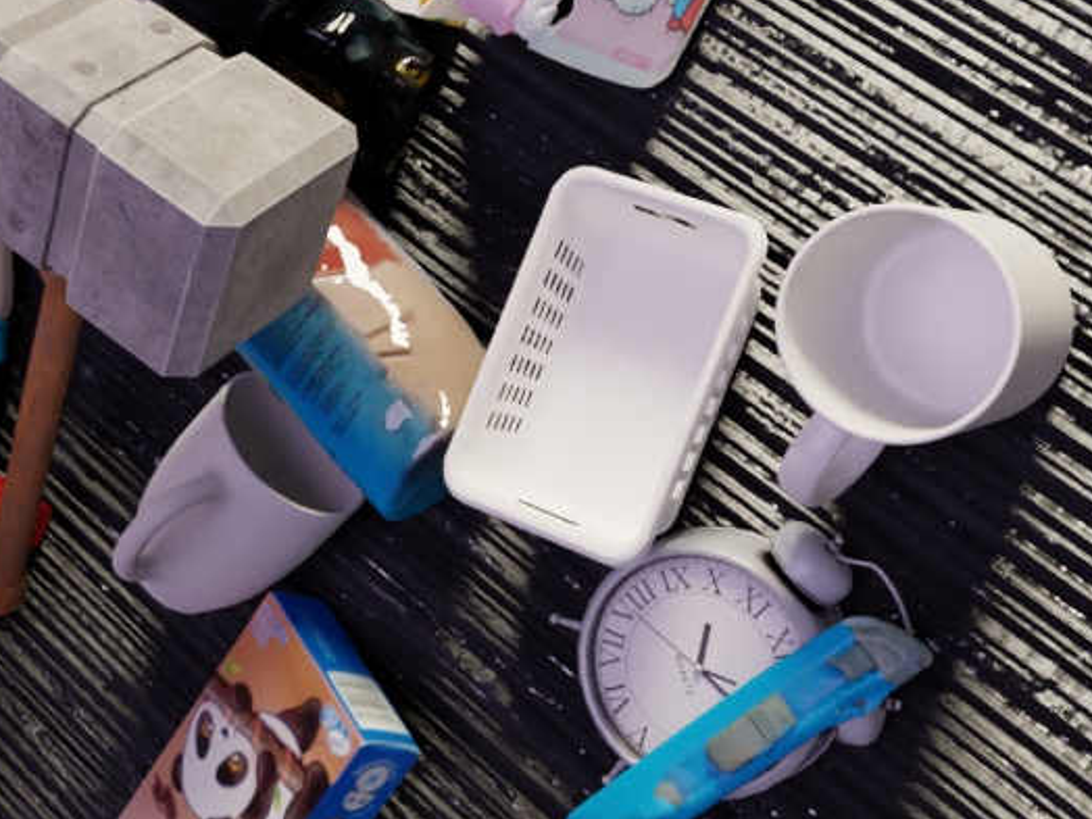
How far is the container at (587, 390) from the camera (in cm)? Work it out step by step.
Edges: (680, 193), (541, 538)
Real size: about 13.3 cm
Size in pixels = sqrt((680 - 541)^2 + (538 - 193)^2) = 372 px
Focal length: about 1910 px
Distance from the camera = focal length * real size / size in pixels = 1910 * 13.3 / 372 = 68.3 cm
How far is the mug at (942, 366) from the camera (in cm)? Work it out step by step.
Edges: (842, 215), (842, 494)
Real size: about 9.1 cm
Size in pixels = 494 - 215 = 279 px
Distance from the camera = focal length * real size / size in pixels = 1910 * 9.1 / 279 = 62.3 cm
